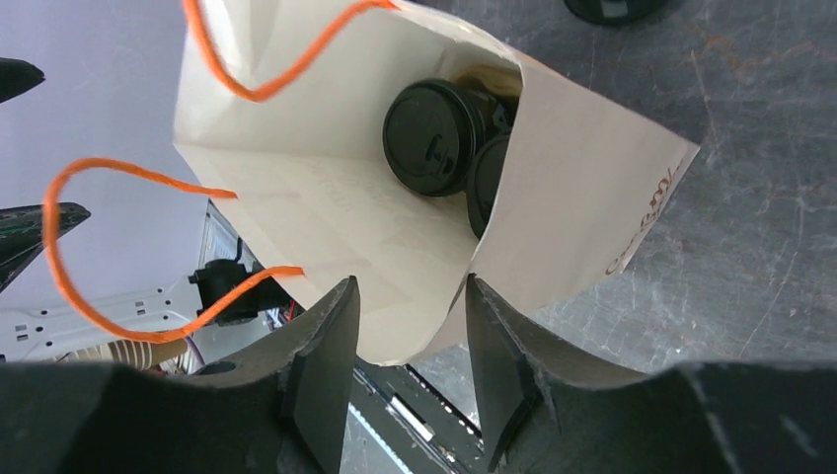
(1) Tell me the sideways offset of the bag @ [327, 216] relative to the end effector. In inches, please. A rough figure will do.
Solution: 2 in to the left
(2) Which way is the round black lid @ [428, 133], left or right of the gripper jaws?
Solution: Right
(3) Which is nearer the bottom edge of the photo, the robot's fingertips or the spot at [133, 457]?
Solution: The spot at [133, 457]
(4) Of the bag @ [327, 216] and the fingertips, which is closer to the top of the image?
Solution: The bag @ [327, 216]
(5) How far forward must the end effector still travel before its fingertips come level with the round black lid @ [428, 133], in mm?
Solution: 179 mm
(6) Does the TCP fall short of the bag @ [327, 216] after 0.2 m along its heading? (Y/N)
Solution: N
